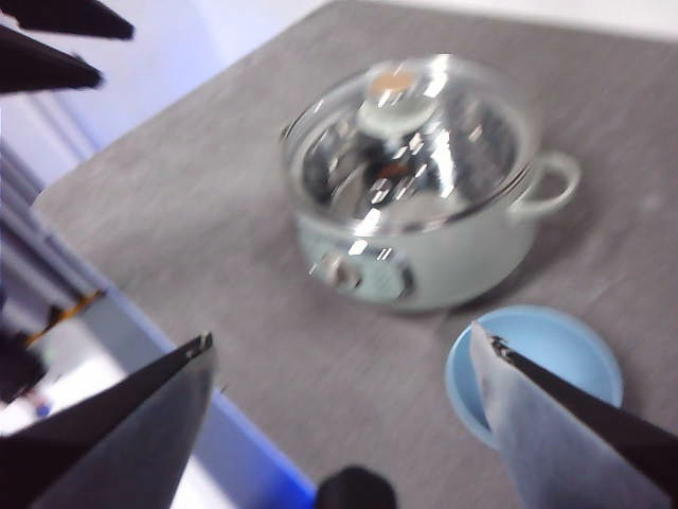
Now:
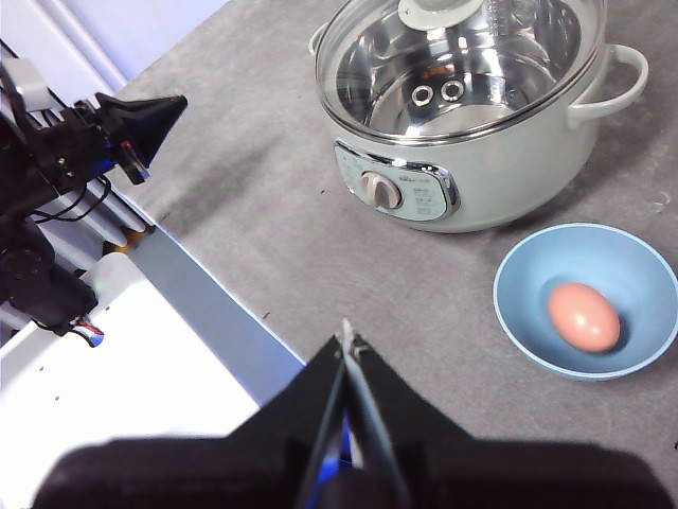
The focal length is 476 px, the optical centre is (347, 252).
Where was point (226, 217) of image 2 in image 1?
[187, 290]
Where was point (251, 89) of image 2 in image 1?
[219, 167]
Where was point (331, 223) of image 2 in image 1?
[292, 298]
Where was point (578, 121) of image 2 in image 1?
[518, 217]
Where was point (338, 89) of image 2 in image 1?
[303, 176]
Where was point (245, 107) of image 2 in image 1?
[212, 183]
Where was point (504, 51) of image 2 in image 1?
[451, 154]
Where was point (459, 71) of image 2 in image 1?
[411, 169]
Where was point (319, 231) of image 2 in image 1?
[280, 306]
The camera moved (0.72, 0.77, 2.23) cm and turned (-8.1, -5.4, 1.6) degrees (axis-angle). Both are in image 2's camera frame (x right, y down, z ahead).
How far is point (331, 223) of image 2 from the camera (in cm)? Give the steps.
Match in image 1: (292, 298)
Lens distortion: small
Corrected for the turn = (292, 298) rotated by (8.1, 5.4, -1.6) degrees = (338, 231)
Shift in y = 231 - 223 = 8 px, too small to triangulate
Estimated depth ≈ 51.4 cm
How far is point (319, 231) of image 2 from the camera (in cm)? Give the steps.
Match in image 1: (280, 306)
Lens distortion: small
Corrected for the turn = (280, 306) rotated by (8.1, 5.4, -1.6) degrees = (326, 239)
Shift in y = 239 - 231 = 8 px, too small to triangulate
Estimated depth ≈ 51.2 cm
